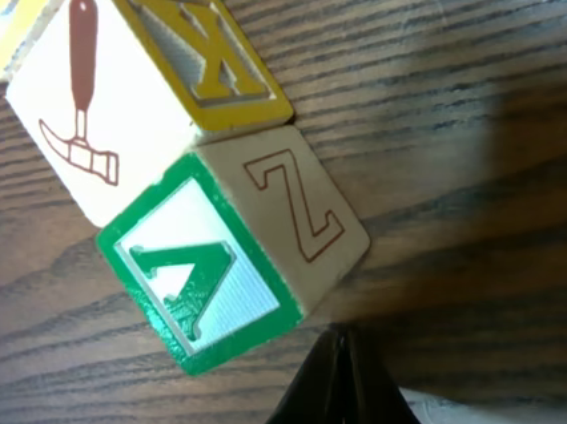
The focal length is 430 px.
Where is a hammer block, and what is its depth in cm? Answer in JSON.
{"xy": [143, 81], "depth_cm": 6.4}
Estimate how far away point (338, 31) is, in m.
0.081
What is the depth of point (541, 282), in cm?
8.0
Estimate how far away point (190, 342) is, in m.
0.076
